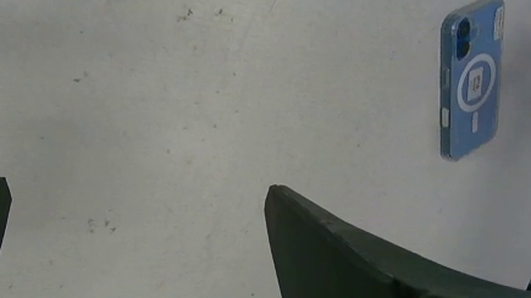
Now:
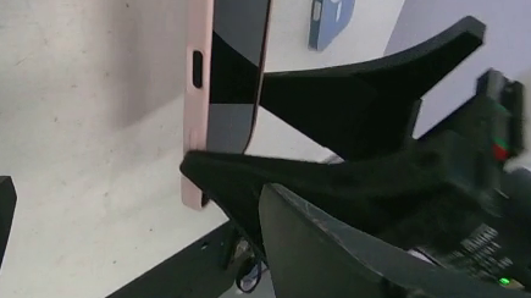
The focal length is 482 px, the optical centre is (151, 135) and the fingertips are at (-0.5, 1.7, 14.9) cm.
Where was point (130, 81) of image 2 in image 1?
[235, 137]
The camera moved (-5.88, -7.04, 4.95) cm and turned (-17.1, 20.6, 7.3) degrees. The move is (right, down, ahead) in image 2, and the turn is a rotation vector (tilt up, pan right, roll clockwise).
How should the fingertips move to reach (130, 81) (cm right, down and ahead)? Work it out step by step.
Same point in image 1: (235, 137)
Lens distortion: small
Corrected for the turn = (235, 137) rotated by (17.1, -20.6, -7.3) degrees = (49, -12)
Shift in y = -12 − 81 = -93 px
Pixels from centre = -12 − 135 = -147 px
Depth = (focal length × move down − pixels from centre × move ahead) / shift = (482 × (-7.04) − (-147) × 4.95) / (-93) = (-3393.28 − (-727.65)) / (-93) = -2665.63 / (-93) = 28.7 cm
Right of the camera = (x − centre x) × depth / focal length = (130 − 151) × 28.7 / 482 = -1.3 cm
Down from the camera = (y − centre y) × depth / focal length = (81 − 135) × 28.7 / 482 = -3.2 cm
Offset = (right, down, depth) − fingertips = (-1.3, -3.2, 28.7) − (-0.5, 1.7, 14.9) = (-0.8, -4.9, 13.8) cm
Would the fingertips close on that exact spot? no
